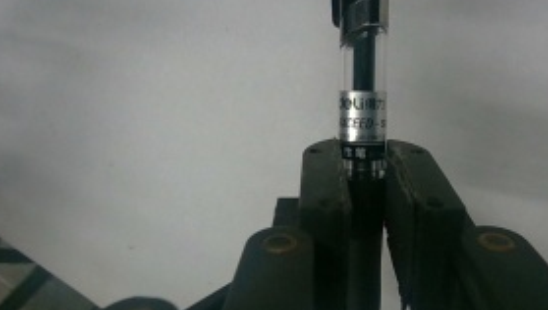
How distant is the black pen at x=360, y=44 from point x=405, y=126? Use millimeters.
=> 56
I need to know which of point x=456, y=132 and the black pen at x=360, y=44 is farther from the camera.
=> point x=456, y=132
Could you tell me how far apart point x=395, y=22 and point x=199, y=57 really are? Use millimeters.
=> 89
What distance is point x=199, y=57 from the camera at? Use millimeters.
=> 188
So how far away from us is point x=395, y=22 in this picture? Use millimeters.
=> 135
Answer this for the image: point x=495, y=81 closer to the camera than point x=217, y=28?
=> Yes
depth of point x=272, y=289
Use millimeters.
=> 61
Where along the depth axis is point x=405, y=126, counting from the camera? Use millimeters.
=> 135
